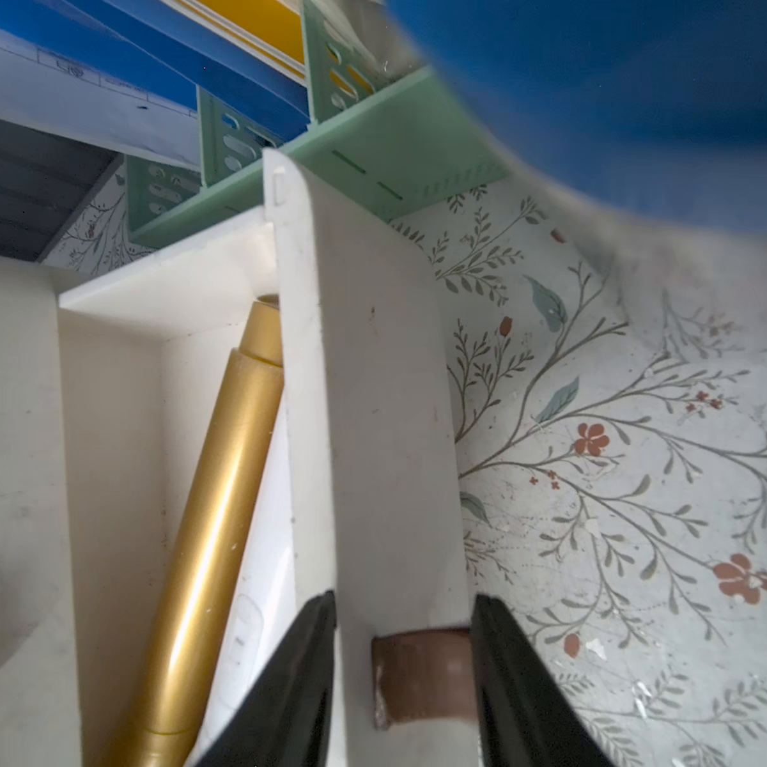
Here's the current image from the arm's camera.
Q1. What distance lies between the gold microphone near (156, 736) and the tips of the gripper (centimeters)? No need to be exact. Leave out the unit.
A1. 16

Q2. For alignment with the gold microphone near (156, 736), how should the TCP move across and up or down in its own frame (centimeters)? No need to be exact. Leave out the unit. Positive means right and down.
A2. [-11, 12]

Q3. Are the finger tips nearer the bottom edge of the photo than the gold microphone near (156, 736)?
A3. no

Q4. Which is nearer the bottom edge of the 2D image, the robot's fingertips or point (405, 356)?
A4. the robot's fingertips

